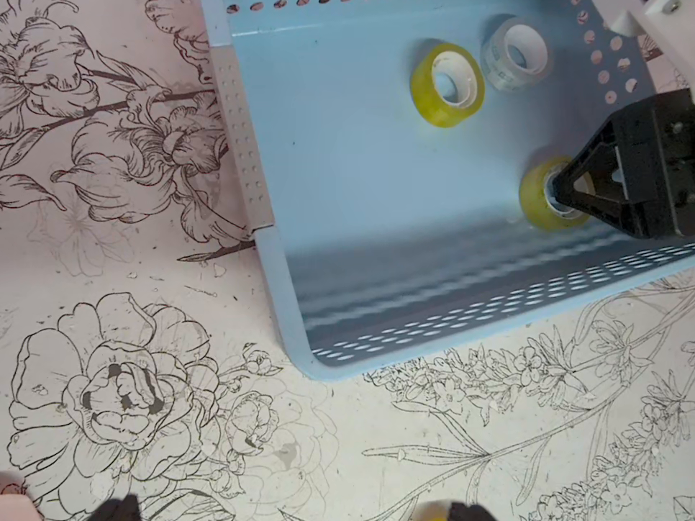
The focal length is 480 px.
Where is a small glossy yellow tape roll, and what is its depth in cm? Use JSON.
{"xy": [451, 60], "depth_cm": 32.0}
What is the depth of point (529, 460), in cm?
30.1
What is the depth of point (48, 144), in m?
0.271
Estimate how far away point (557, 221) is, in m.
0.317
